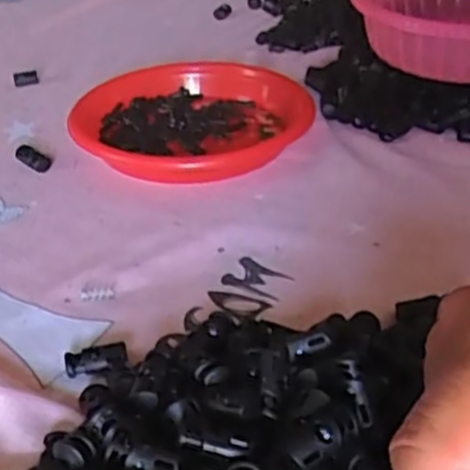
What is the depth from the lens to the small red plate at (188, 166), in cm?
51.8
